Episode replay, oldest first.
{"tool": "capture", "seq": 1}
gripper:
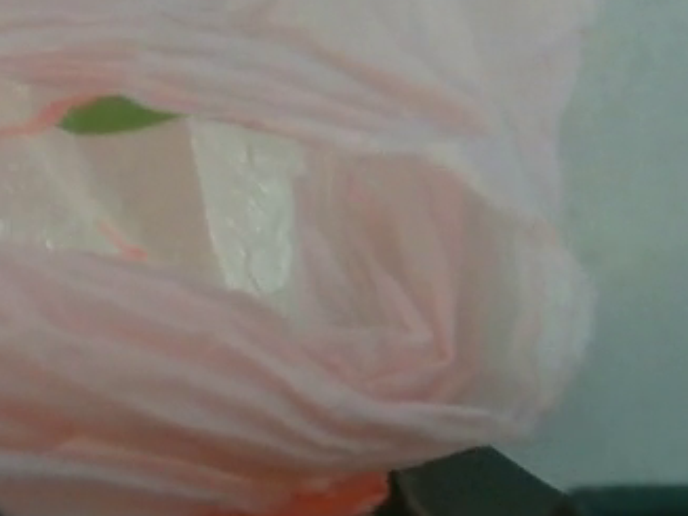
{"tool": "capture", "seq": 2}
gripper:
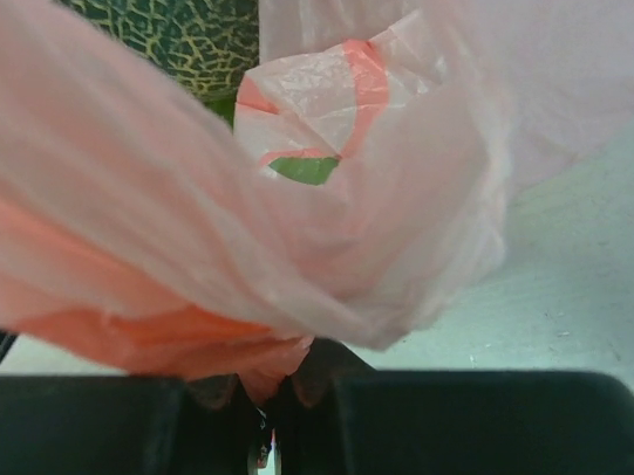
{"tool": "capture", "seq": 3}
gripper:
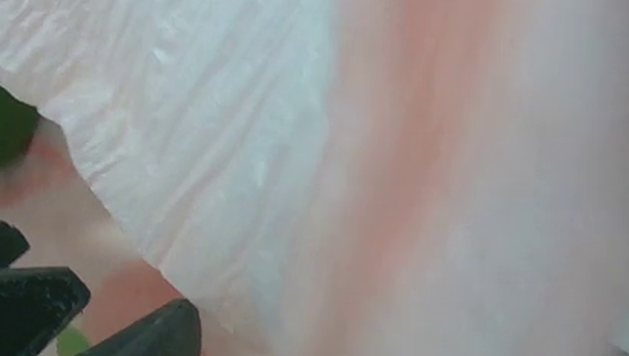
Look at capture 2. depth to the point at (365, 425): 0.032 metres.
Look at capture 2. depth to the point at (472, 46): 0.159 metres.
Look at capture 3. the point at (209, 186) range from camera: 0.275 metres.
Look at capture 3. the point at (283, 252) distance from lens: 0.260 metres.
